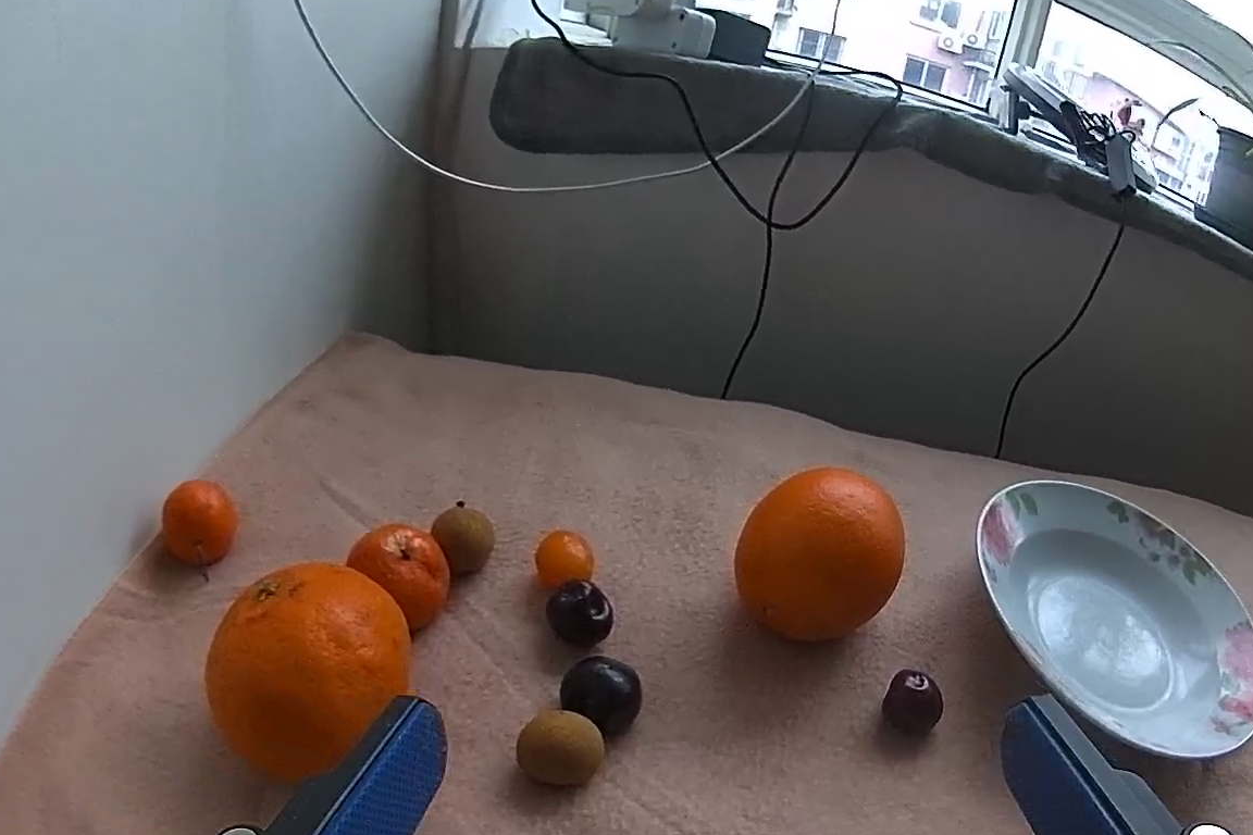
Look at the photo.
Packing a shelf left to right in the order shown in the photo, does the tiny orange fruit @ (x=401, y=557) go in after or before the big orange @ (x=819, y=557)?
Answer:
before
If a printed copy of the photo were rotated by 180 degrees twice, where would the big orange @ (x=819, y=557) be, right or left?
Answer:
right
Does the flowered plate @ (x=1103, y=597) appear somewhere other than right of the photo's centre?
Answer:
no
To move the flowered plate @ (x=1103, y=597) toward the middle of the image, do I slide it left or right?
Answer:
left
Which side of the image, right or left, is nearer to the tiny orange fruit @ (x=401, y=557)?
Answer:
left
